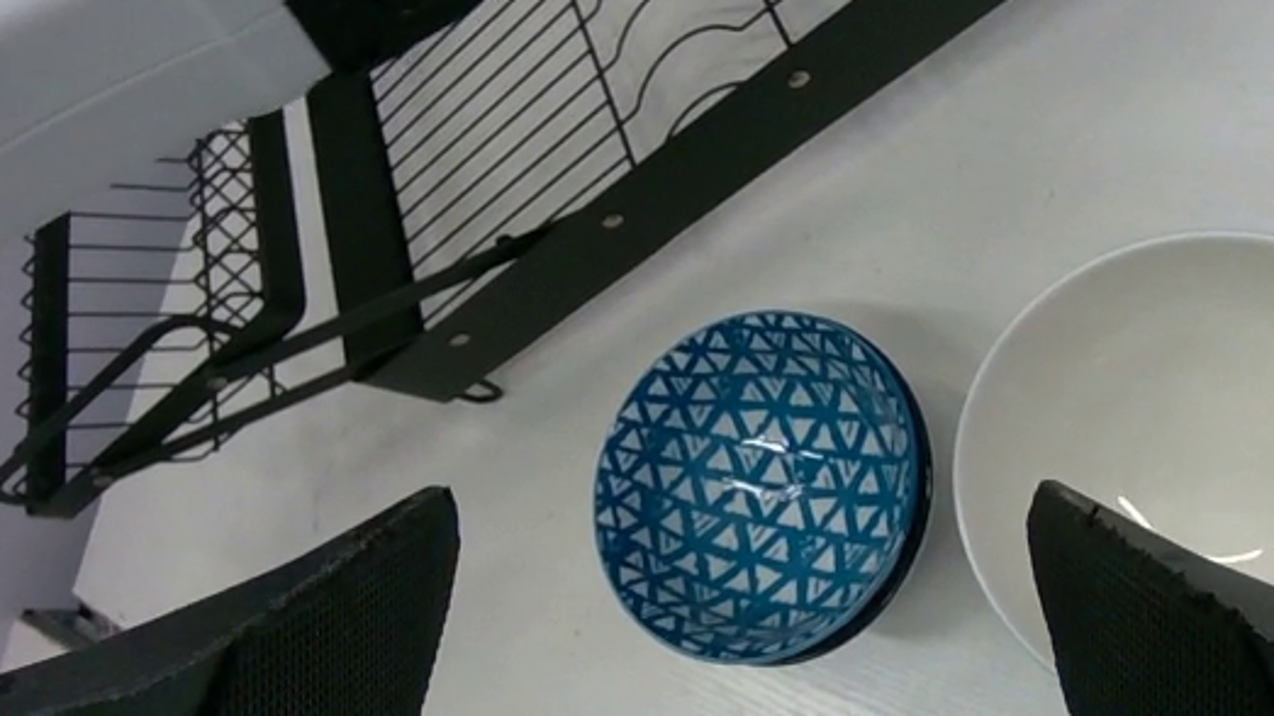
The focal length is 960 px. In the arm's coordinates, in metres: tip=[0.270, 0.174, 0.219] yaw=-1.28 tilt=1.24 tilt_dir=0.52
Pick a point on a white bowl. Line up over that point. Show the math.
White bowl: pixel (1233, 439)
Going straight down, the gripper lands at: (1008, 552)
Offset right in the picture ≈ 0.048 m
Offset up in the picture ≈ 0.038 m
Picture right, in the arm's axes = (cos(yaw), sin(yaw)) = (cos(-1.28), sin(-1.28)) = (0.287, -0.958)
Picture up, in the arm's axes = (-sin(yaw), cos(yaw)) = (0.958, 0.287)
Move = offset right × picture right + offset up × picture up = 0.048 × (0.287, -0.958) + 0.038 × (0.958, 0.287) = (0.050, -0.035) m
New position = tip + move = (0.270, 0.174) + (0.050, -0.035) = (0.320, 0.139) m
Length of the move = √(0.050² + (-0.035)²) = 0.061 m
Lined up already (within 0.02 m)? 0.061 ≥ 0.02, so no
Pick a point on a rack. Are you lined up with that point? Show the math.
Rack: pixel (858, 13)
Going straight down, the gripper lands at: (1008, 552)
Offset right in the picture ≈ -0.044 m
Offset up in the picture ≈ 0.191 m
Picture right, in the arm's axes = (cos(yaw), sin(yaw)) = (cos(-1.28), sin(-1.28)) = (0.287, -0.958)
Picture up, in the arm's axes = (-sin(yaw), cos(yaw)) = (0.958, 0.287)
Move = offset right × picture right + offset up × picture up = -0.044 × (0.287, -0.958) + 0.191 × (0.958, 0.287) = (0.170, 0.097) m
New position = tip + move = (0.270, 0.174) + (0.170, 0.097) = (0.440, 0.271) m
Length of the move = √(0.170² + 0.097²) = 0.196 m
Lined up (within 0.02 m)? 0.196 ≥ 0.02, so no
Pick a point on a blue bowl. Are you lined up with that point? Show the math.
Blue bowl: pixel (756, 488)
Going straight down, the gripper lands at: (1008, 552)
Offset right in the picture ≈ -0.113 m
Offset up in the picture ≈ 0.035 m
Picture right, in the arm's axes = (cos(yaw), sin(yaw)) = (cos(-1.28), sin(-1.28)) = (0.287, -0.958)
Picture up, in the arm's axes = (-sin(yaw), cos(yaw)) = (0.958, 0.287)
Move = offset right × picture right + offset up × picture up = -0.113 × (0.287, -0.958) + 0.035 × (0.958, 0.287) = (0.001, 0.118) m
New position = tip + move = (0.270, 0.174) + (0.001, 0.118) = (0.271, 0.292) m
Length of the move = √(0.001² + 0.118²) = 0.118 m
Lined up (within 0.02 m)? 0.118 ≥ 0.02, so no
